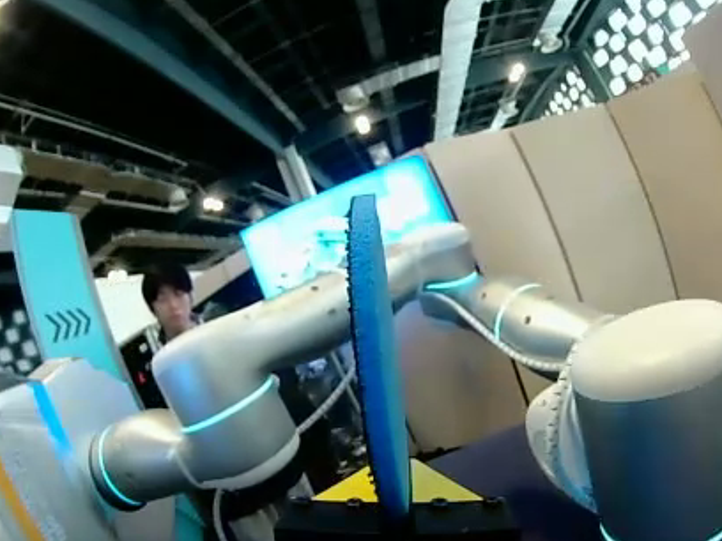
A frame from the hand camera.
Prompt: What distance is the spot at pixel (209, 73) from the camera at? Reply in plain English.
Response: From where the picture was taken, the spot at pixel (209, 73) is about 379.3 centimeters away.

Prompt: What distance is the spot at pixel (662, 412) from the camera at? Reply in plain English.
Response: From where the picture was taken, the spot at pixel (662, 412) is about 10.1 centimeters away.

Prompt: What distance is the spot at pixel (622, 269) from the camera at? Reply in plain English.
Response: From where the picture was taken, the spot at pixel (622, 269) is about 202.6 centimeters away.

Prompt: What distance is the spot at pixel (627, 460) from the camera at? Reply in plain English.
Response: From where the picture was taken, the spot at pixel (627, 460) is about 11.3 centimeters away.

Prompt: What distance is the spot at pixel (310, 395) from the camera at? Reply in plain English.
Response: From where the picture was taken, the spot at pixel (310, 395) is about 226.1 centimeters away.

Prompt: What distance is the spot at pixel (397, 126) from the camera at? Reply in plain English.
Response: From where the picture was taken, the spot at pixel (397, 126) is about 642.0 centimeters away.

